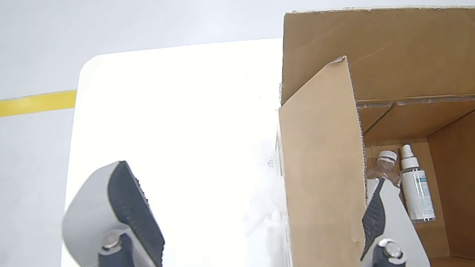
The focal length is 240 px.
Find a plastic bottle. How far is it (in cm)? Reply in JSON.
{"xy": [413, 178], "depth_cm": 41.7}
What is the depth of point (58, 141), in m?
1.15
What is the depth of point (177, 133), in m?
0.48
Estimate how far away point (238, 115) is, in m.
0.49
